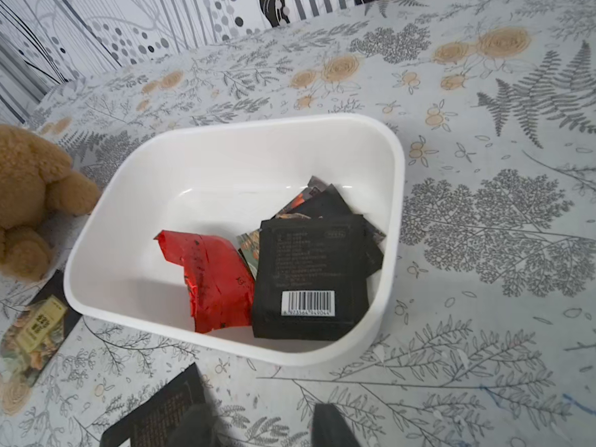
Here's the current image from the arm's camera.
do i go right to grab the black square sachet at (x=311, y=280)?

yes

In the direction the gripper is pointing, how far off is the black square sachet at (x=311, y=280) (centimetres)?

around 13.4 centimetres

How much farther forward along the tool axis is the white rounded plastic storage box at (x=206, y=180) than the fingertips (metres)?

around 0.259 metres

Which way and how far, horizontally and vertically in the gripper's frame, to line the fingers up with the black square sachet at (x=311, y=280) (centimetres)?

3.3 centimetres right / 4.7 centimetres down

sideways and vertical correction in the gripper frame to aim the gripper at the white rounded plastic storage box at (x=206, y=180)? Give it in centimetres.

5.7 centimetres left / 2.4 centimetres down

